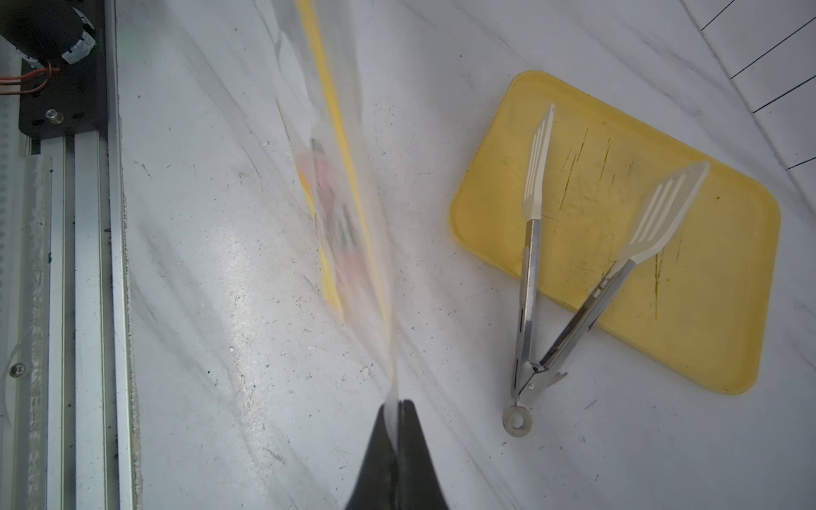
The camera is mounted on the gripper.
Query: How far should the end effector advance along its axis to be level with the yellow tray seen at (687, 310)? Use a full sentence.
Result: The forward distance from the fingertips along the gripper's pointing direction to the yellow tray seen at (687, 310) is 0.168 m.
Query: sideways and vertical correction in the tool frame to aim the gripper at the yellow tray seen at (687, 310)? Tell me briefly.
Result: It's 0.283 m to the right and 0.083 m down.
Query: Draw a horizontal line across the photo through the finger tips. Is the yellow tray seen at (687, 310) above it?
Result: Yes.
